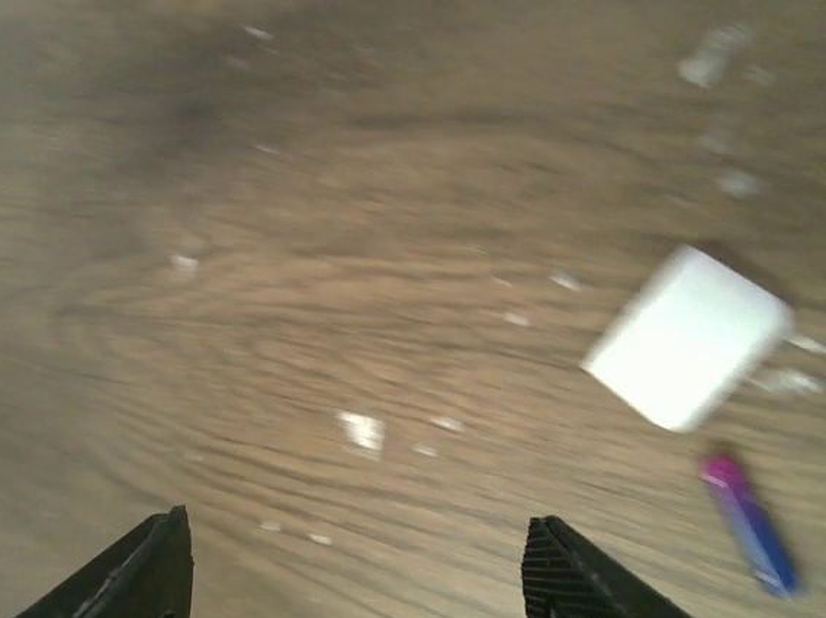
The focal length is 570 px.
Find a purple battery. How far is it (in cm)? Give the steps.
Location: (749, 522)
Edge pixels: (734, 536), (769, 517)
Size in pixels = sqrt((769 - 734)^2 + (536 - 517)^2) = 40 px
Real size ≈ 1.2 cm
Depth = focal length * real size / size in pixels = 570 * 1.2 / 40 = 17.1 cm
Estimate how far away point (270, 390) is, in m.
0.300
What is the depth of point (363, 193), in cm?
27.2
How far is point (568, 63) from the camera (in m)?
0.220
